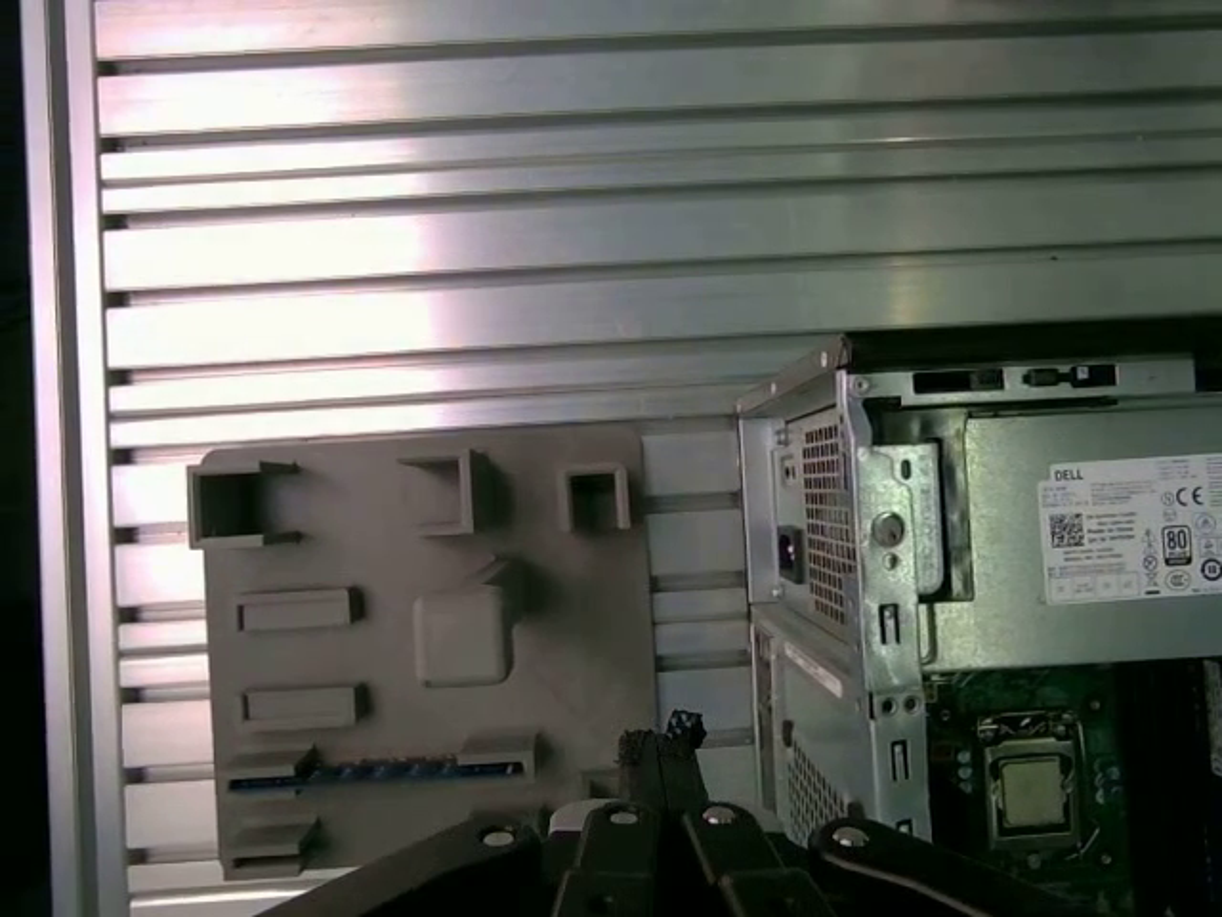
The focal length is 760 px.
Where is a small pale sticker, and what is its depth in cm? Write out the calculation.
Location: (1127, 526)
Edges: (1129, 461), (1137, 598)
Span in the image = √((1137 − 1129)² + (598 − 461)²) = 137 px
Physical span ≈ 4.2 cm
Depth = focal length × physical span / span in the image = 760 × 4.2 / 137 = 23.3 cm
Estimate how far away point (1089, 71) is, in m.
0.396
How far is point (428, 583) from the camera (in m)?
0.372
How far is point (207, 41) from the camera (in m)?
0.385
